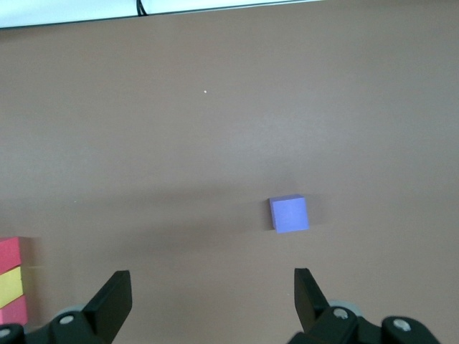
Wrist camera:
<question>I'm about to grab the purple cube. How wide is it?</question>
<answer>2.5 inches</answer>
